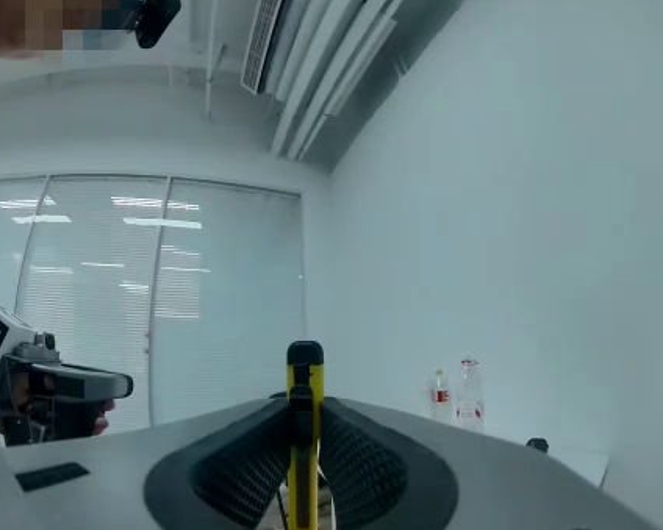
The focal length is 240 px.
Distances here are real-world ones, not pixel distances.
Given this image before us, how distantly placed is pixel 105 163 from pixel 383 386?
8.936ft

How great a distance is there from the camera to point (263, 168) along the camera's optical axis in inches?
79.90

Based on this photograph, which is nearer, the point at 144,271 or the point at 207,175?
the point at 144,271

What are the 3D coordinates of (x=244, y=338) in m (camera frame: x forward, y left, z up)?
(1.556, 0.614, -0.520)

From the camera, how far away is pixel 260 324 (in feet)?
5.356

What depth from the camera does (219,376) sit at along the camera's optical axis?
1.403 metres

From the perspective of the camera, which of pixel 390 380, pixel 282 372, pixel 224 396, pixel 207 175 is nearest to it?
pixel 390 380

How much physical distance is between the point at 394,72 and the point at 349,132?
26.75 inches

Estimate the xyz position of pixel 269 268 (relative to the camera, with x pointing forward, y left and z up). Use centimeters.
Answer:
(179.3, 47.9, -2.1)

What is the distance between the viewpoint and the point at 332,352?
1802 mm

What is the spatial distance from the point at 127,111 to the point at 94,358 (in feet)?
7.452

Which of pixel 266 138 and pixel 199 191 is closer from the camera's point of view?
pixel 199 191

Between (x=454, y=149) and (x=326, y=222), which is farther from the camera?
(x=326, y=222)

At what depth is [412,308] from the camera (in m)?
1.156

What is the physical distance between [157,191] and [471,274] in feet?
7.076

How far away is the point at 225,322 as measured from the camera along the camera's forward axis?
1532 millimetres

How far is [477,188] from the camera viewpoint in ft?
2.885

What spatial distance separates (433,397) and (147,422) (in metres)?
1.718

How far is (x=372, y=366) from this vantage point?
135.6 cm

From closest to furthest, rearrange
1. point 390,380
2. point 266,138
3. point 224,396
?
1. point 390,380
2. point 224,396
3. point 266,138

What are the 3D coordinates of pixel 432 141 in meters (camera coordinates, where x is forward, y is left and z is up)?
(1.114, -0.520, 0.634)

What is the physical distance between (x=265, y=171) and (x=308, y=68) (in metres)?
0.946

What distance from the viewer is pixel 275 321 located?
1.688 metres
